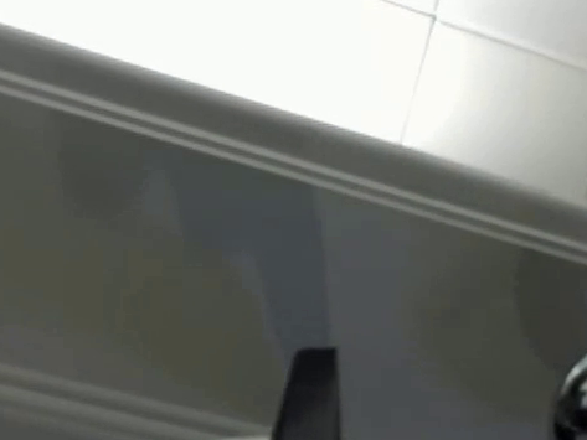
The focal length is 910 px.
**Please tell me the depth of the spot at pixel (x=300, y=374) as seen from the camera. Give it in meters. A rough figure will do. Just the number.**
0.14

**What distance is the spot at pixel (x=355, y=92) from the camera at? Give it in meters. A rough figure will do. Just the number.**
0.48

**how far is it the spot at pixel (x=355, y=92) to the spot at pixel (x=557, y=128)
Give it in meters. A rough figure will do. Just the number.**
0.11

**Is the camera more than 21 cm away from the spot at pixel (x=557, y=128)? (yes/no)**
Yes

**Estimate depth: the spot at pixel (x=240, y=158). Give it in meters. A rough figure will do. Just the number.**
0.17

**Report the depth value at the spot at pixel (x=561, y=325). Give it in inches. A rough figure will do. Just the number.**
7

